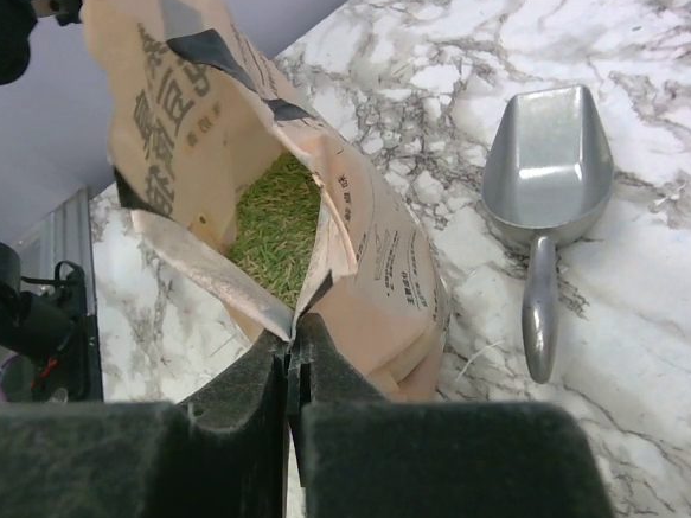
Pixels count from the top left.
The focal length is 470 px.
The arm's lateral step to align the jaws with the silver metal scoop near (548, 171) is 19 cm to the right.
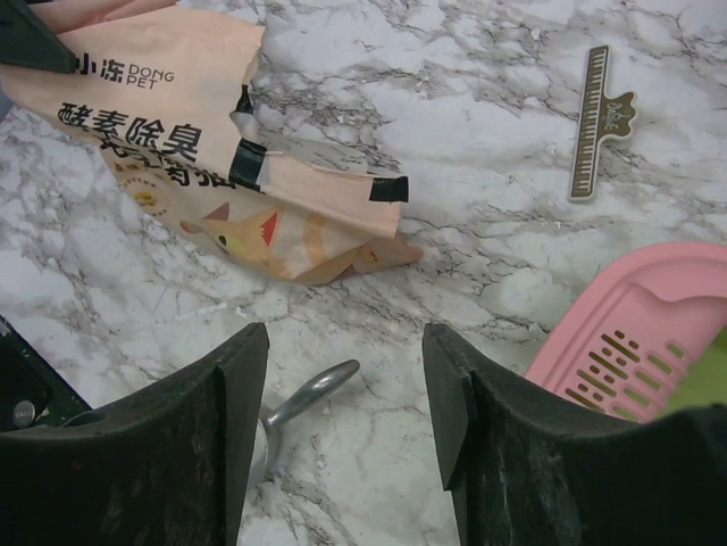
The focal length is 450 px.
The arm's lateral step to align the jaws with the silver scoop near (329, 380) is 2 cm to the left.
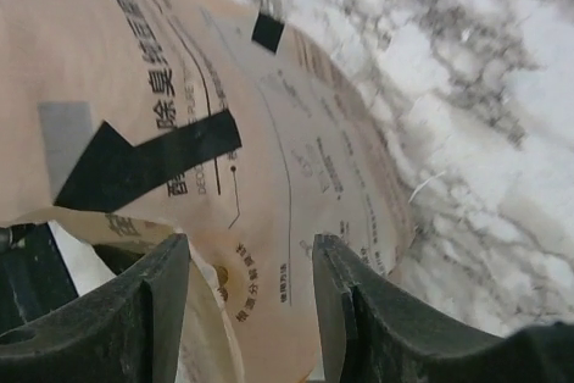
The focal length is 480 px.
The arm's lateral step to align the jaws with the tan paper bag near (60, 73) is 6 cm to the left.
